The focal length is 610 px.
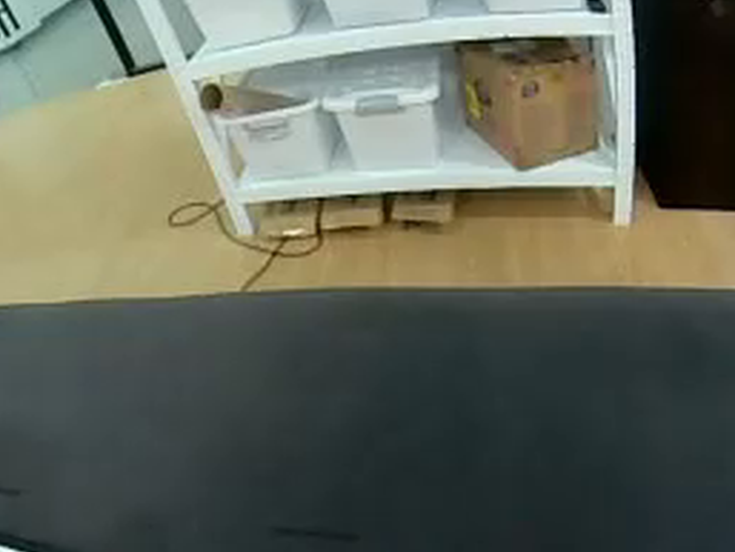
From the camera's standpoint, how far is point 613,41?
1.281m

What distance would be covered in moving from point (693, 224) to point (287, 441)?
4.935ft

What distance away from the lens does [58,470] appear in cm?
33.1

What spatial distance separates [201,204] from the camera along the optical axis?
6.324ft

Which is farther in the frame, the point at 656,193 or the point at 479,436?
the point at 656,193

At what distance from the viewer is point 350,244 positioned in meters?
1.644

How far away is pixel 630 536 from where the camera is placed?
0.825 ft

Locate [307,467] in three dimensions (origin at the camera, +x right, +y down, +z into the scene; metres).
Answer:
(-0.030, 0.101, 0.311)

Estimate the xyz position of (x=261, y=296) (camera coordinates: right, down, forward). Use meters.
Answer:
(-0.075, 0.014, 0.428)

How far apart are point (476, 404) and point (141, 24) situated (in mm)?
3191

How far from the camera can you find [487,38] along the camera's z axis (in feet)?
4.681

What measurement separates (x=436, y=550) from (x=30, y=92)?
12.037 feet

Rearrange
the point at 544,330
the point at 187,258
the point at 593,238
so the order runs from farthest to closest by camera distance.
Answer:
the point at 187,258 > the point at 593,238 > the point at 544,330

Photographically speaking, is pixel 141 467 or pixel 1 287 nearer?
pixel 141 467

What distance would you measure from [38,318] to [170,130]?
2161mm

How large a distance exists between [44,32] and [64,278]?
1963 mm

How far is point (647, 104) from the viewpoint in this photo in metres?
1.464

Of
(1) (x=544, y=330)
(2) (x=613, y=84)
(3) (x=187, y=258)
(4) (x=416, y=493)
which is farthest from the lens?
(3) (x=187, y=258)

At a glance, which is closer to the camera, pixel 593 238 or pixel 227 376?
pixel 227 376

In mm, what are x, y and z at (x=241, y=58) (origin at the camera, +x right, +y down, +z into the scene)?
(-275, -537, 1398)

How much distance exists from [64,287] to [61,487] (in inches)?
62.98

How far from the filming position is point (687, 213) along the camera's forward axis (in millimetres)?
1515

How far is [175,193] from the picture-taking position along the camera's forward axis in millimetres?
2019
